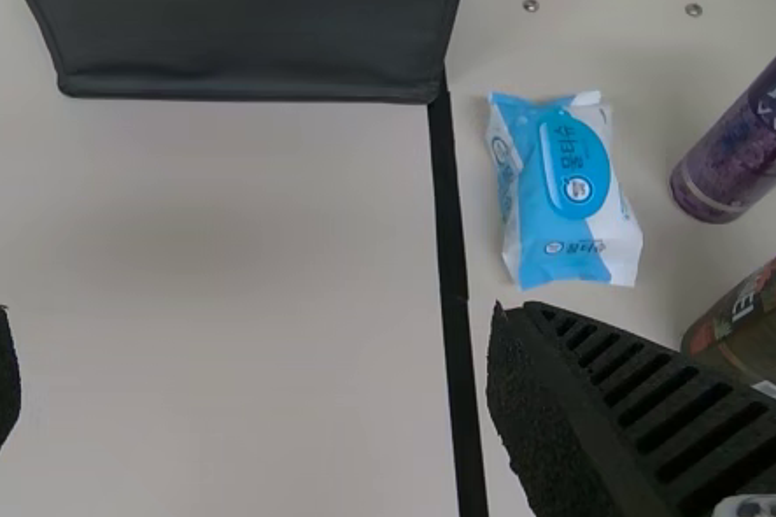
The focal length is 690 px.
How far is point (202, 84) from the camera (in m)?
0.528
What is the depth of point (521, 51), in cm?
56.5
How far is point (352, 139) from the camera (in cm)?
52.7
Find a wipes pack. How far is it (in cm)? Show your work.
Location: (571, 228)
Edge pixels: (500, 197), (616, 182)
Span in the image = sqrt((616 - 500)^2 + (197 - 182)^2) = 117 px
True span ≈ 7.5 cm
Distance from the camera = focal length * true span / span in the image = 690 * 7.5 / 117 = 44.2 cm
